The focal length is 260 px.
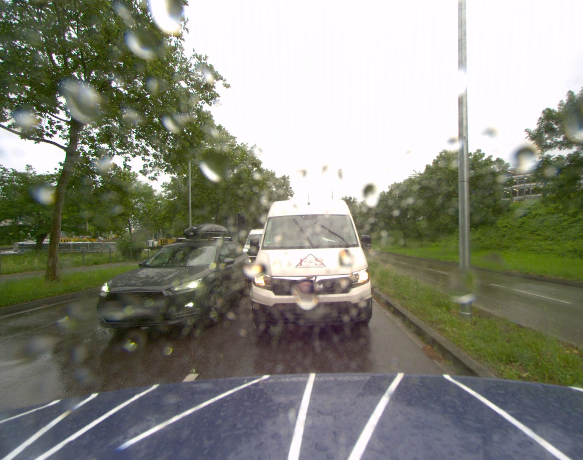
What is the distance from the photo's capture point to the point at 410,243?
135 ft

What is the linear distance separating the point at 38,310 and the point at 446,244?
3462 cm

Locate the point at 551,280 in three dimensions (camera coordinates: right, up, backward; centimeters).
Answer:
(1072, -206, -978)

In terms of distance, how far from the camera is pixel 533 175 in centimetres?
1137

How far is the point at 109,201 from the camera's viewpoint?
511 inches

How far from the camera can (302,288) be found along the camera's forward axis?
3.74 m

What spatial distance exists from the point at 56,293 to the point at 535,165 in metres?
19.5

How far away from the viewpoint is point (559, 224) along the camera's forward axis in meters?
20.3

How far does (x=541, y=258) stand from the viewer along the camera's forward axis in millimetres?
15230

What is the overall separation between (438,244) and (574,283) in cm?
2534

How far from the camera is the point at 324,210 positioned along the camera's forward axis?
5.58m

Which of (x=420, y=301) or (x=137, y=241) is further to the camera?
(x=137, y=241)

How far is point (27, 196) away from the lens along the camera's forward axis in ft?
79.3

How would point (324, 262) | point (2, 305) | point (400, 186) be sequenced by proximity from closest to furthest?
point (324, 262) < point (2, 305) < point (400, 186)

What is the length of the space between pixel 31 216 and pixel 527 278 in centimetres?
3511

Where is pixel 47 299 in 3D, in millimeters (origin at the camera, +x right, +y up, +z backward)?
(-6945, -2037, -8016)

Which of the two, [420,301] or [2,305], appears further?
[2,305]

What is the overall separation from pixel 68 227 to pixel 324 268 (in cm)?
3160

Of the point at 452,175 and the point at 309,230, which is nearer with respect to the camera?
the point at 309,230

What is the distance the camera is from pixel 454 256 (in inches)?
799

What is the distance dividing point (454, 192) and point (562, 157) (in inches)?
522

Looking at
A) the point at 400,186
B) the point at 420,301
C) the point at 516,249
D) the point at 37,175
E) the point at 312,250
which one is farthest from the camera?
the point at 400,186

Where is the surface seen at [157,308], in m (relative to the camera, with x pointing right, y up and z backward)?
(-2.02, -1.22, -4.11)
